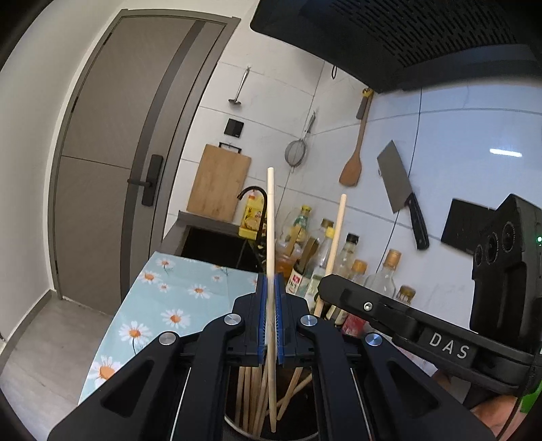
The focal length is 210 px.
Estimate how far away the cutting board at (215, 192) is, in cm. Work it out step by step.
Physical size ≈ 36.3 cm
Opposite edges: (208, 217), (228, 150)
Apparent size = √((228 - 208)² + (217 - 150)²) = 70 px
Distance = focal length × physical size / apparent size = 210 × 36.3 / 70 = 108.9 cm
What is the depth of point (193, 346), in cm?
6.8
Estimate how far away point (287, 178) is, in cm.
115.5
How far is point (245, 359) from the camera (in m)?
0.065
